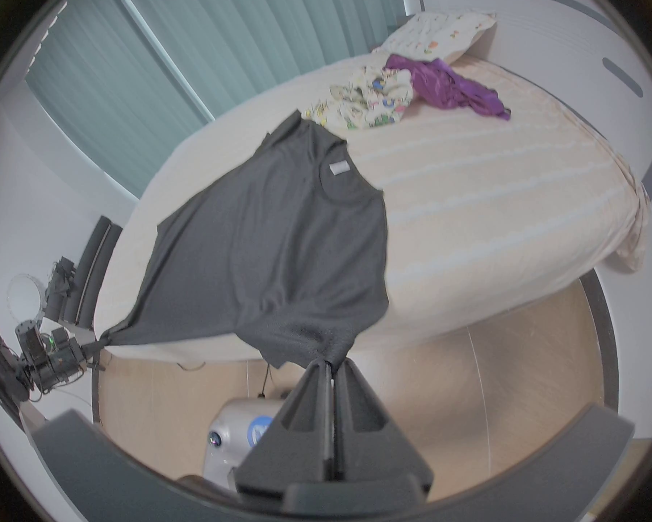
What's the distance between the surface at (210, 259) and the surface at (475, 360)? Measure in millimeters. 747 millimeters
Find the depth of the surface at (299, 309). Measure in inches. 8.2 inches
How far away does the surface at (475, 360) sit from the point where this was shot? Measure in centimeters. 43.4 centimeters
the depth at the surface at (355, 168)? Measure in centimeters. 30.6 centimeters
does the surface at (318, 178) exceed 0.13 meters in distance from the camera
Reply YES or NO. YES
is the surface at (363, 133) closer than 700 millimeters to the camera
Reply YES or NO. YES
